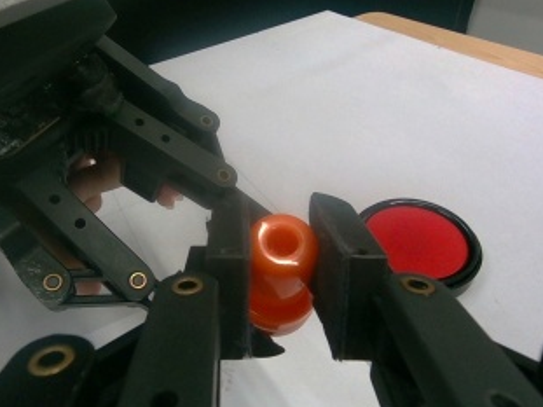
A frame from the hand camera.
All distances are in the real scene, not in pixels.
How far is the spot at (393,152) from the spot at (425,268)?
12.2 centimetres.
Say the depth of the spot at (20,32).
7.6 centimetres.
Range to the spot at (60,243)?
10.7 centimetres.
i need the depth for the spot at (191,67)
44.8 centimetres.
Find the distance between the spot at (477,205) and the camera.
25.5 centimetres.
